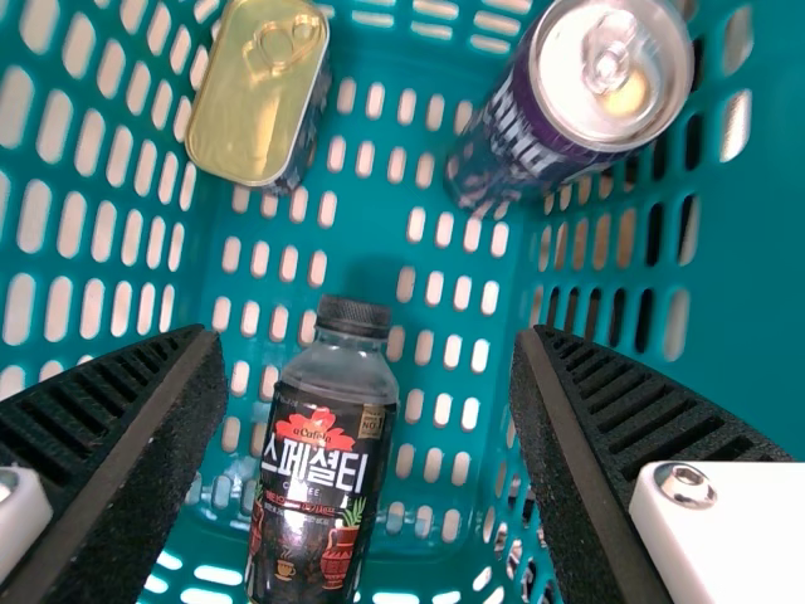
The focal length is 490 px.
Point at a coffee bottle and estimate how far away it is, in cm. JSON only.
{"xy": [321, 472], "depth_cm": 23.5}
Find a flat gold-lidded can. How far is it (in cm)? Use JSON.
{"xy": [258, 95], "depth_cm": 25.0}
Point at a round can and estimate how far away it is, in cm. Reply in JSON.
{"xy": [572, 102], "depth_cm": 15.6}
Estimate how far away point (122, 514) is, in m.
0.072
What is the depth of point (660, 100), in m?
0.158
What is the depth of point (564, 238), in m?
0.254
